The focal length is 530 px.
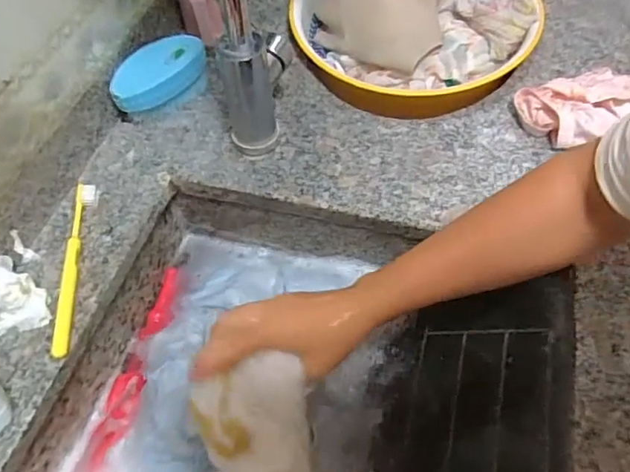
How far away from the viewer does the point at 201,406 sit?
410 millimetres

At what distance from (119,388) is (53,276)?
0.13 metres

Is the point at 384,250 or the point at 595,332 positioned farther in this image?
the point at 384,250

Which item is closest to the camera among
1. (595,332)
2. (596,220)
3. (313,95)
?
(596,220)

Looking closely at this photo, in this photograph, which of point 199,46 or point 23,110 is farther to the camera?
point 199,46

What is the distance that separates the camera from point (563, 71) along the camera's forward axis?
0.62 meters

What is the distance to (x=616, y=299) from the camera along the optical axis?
0.44m

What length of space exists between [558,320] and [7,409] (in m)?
0.45

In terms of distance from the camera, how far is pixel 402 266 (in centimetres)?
42.8

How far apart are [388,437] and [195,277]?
267mm

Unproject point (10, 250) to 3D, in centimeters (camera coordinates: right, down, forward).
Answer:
(-26.8, 1.3, 47.9)

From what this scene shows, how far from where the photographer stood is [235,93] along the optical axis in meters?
0.50

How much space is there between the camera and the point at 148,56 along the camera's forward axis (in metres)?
0.58

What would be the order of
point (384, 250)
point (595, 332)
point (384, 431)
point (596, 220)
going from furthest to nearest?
point (384, 250) > point (384, 431) > point (595, 332) > point (596, 220)

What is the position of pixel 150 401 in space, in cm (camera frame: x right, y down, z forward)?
(-15.2, 15.3, 49.6)

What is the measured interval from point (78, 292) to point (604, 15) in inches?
27.61

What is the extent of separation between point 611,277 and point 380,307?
210mm

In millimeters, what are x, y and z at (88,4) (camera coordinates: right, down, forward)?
(-212, -216, 504)

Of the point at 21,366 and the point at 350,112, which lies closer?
the point at 21,366

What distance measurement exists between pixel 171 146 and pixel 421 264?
12.02 inches

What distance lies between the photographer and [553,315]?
47.0 centimetres

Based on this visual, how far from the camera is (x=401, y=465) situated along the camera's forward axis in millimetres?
465

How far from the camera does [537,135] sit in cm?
55.1
